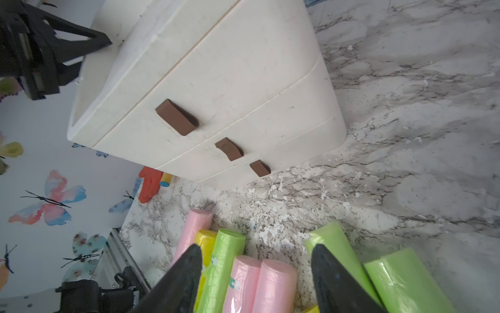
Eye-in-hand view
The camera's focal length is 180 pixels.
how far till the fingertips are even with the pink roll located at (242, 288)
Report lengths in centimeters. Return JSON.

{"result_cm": 7.5}

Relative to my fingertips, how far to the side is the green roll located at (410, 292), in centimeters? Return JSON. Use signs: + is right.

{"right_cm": 13.9}

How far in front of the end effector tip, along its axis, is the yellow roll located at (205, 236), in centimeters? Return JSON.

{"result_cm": 15.1}

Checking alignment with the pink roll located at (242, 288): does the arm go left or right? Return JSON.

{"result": "left"}

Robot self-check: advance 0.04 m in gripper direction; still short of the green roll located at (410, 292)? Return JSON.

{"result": false}

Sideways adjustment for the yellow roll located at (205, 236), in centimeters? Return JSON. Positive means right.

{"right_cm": -8.1}

